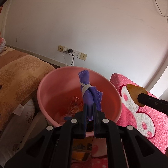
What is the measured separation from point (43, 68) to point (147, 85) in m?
1.249

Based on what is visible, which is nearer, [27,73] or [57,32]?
[27,73]

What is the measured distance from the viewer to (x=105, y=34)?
2.455 feet

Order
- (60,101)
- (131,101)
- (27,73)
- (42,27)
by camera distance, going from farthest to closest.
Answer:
1. (42,27)
2. (60,101)
3. (131,101)
4. (27,73)

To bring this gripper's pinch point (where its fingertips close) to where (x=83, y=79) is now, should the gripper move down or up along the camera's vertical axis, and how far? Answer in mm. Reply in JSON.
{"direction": "up", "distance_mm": 46}

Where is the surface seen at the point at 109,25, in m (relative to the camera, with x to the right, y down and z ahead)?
(0.263, -0.651, 0.671)

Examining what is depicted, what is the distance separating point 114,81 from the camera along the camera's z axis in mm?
335

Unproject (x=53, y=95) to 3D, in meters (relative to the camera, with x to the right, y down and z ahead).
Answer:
(-0.104, 0.040, 0.260)

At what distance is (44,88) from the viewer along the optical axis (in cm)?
19.2

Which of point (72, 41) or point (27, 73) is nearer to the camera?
point (27, 73)

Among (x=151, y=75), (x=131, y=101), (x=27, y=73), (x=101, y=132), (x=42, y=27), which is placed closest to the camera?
(x=101, y=132)

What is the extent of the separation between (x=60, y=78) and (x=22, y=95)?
13.5 cm

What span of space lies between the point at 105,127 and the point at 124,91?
9.70 inches

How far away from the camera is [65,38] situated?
898mm

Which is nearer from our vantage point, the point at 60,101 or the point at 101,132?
the point at 101,132

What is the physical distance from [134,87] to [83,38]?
90.8cm

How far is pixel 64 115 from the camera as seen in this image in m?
0.324

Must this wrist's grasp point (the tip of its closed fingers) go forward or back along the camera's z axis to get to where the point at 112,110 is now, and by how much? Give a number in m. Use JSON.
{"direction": "forward", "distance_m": 0.077}

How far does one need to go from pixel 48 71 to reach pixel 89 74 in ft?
0.495

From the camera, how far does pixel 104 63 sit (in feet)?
3.125

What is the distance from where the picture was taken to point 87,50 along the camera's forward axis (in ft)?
3.024

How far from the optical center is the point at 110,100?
24.0 cm

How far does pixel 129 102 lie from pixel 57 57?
1.106m

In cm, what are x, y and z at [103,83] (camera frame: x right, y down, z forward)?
(6.8, -0.3, 27.0)

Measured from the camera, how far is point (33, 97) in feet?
0.903

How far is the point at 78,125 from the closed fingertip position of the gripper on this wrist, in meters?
0.057

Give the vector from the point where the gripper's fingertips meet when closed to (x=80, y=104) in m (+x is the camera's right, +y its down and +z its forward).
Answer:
(-0.023, 0.051, 0.211)
